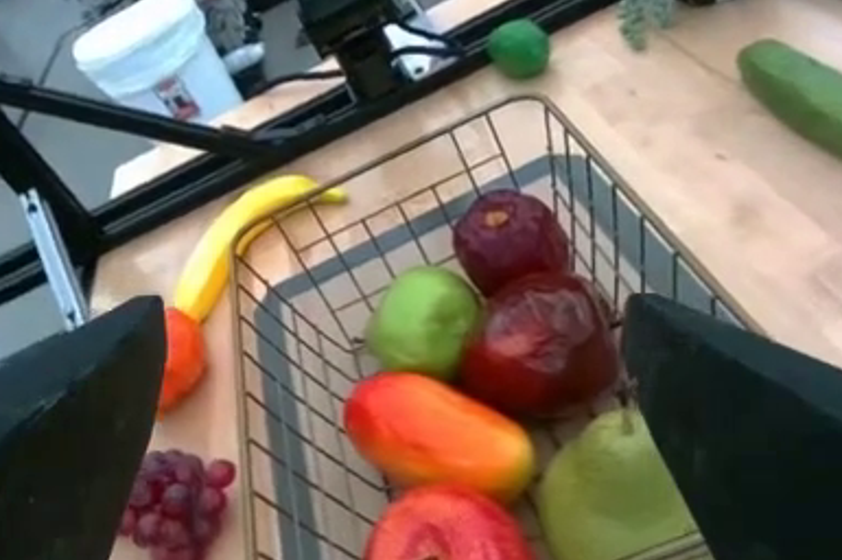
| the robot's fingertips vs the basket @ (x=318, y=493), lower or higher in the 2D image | higher |
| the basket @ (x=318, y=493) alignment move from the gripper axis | left 1.5 cm and down 27.1 cm |
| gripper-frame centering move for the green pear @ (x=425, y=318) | right 4.9 cm and down 15.8 cm |
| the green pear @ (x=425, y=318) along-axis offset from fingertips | 27.5 cm |
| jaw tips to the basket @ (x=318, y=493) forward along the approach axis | 25.4 cm |
